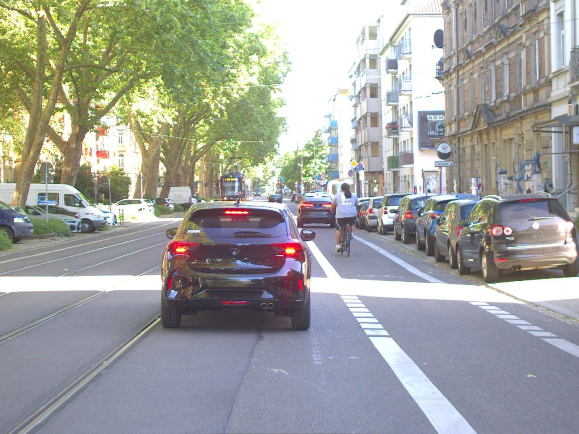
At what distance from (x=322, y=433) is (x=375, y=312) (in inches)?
333

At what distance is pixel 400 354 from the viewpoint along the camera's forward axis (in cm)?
1212

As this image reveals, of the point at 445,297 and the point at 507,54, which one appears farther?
the point at 507,54

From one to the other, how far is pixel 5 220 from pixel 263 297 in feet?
117

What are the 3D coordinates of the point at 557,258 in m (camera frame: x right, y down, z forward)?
(4.82, 0.73, 22.31)

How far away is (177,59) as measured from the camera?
5442 centimetres

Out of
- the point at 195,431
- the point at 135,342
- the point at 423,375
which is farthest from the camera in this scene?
the point at 135,342

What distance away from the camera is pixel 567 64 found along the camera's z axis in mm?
44401

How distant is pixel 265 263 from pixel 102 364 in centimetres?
277

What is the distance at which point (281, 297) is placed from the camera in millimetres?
13275

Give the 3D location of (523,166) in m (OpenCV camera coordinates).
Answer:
(10.38, -2.23, 55.00)

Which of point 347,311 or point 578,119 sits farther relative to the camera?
point 578,119

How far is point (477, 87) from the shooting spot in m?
65.9

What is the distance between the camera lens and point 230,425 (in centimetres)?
815

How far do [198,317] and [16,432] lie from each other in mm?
5565

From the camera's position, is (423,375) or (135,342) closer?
(423,375)

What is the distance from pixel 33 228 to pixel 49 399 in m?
39.0

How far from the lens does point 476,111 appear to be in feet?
217

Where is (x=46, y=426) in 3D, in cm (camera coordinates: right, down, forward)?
(-163, 140, 828)

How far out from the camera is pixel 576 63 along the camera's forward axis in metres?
43.5

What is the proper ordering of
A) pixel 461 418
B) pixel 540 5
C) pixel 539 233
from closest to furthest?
1. pixel 461 418
2. pixel 539 233
3. pixel 540 5

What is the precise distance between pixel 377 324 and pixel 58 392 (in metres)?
6.02

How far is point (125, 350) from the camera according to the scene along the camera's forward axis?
40.3 feet
